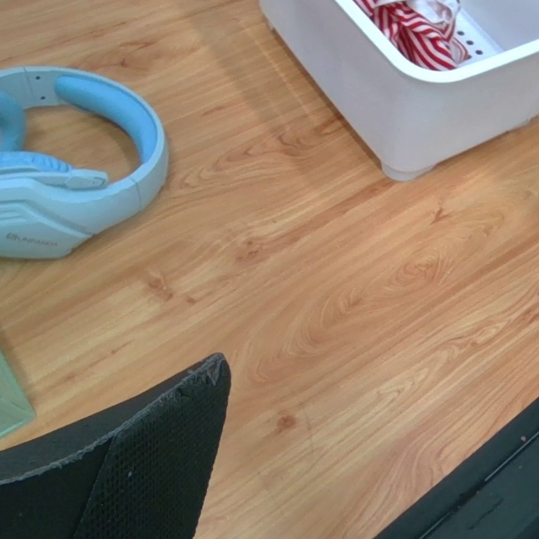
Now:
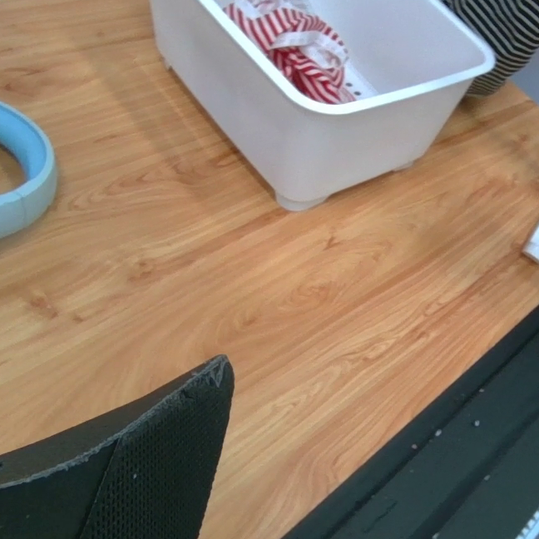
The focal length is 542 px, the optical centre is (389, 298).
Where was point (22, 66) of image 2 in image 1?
[134, 40]
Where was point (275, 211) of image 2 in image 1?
[381, 182]
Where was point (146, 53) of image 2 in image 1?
[250, 14]
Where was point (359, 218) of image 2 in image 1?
[470, 186]
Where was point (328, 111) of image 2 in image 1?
[436, 79]
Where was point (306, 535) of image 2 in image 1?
[409, 527]
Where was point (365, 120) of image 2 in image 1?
[477, 84]
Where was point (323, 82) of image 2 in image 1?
[433, 39]
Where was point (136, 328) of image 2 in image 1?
[245, 309]
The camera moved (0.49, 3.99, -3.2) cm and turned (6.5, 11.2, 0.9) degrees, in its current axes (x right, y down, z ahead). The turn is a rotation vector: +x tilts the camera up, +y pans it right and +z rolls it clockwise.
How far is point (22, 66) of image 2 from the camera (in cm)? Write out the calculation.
Match in image 1: (134, 40)
Lens distortion: too large to triangulate
Depth: about 60.2 cm
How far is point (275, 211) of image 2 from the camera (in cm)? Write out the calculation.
Match in image 1: (381, 182)
Lens distortion: small
Without the rotation = (381, 182) rotated by (-6.5, -11.2, -0.9) degrees = (273, 244)
Shift in y = 244 - 211 = 33 px
Pixels from centre = 244 - 298 = -54 px
Depth = (focal length * move down - pixels from centre * move ahead) / shift = (542 * 3.99 - (-54) * (-3.2)) / 33 = (2162.58 - 172.8) / 33 = 1989.78 / 33 = 60.3 cm
